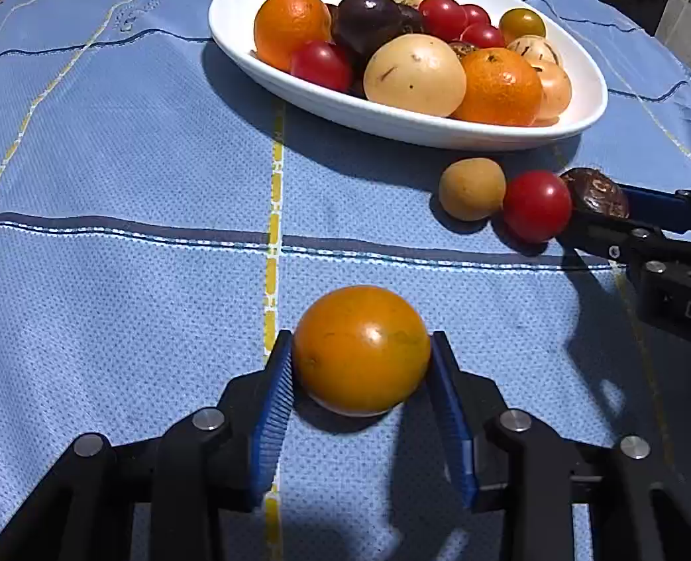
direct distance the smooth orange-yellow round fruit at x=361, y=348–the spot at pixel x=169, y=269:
8.2cm.
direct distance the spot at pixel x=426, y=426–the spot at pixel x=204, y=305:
8.4cm.
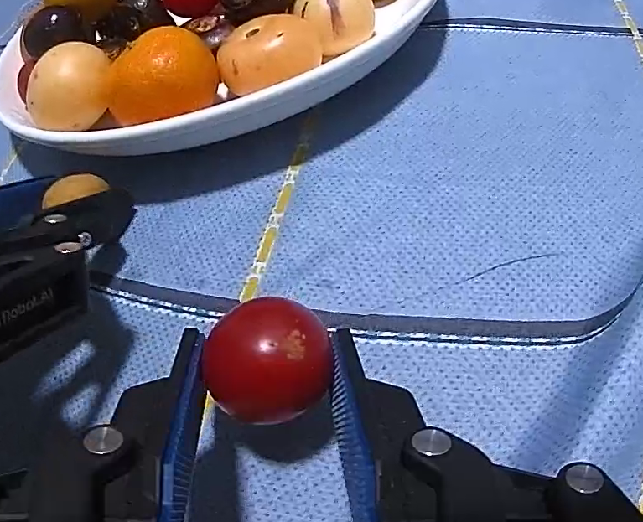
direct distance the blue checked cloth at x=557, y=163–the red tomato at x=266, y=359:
13.3cm.
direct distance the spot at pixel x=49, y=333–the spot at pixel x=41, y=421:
5.8cm.
